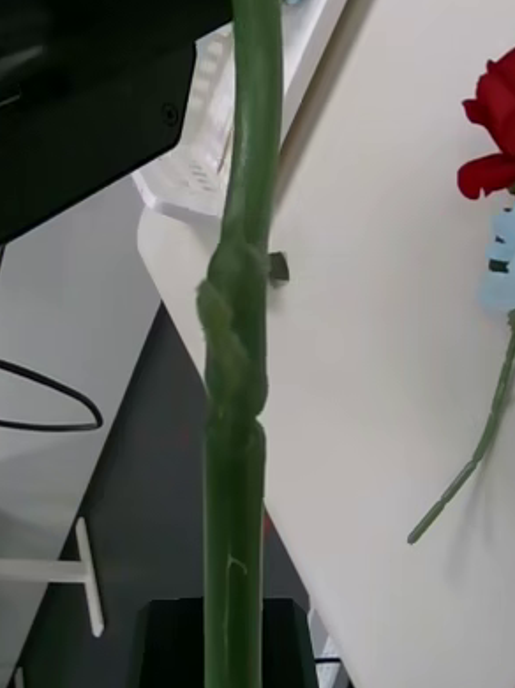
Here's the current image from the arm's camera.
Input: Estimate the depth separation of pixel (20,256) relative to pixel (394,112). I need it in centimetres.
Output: Along the depth axis, pixel (20,256) lies beyond pixel (394,112) by 181.6 centimeters.
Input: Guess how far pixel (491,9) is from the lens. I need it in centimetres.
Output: Seen from the camera, pixel (491,9) lies at a depth of 49.7 centimeters.
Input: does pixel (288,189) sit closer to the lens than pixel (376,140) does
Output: No.
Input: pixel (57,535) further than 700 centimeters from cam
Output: No.
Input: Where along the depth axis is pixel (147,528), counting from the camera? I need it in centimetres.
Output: Measured from the camera, pixel (147,528) is 262.7 centimeters away.
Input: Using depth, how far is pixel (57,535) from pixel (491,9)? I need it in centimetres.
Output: The direct distance between pixel (57,535) and pixel (491,9) works out to 324.9 centimeters.
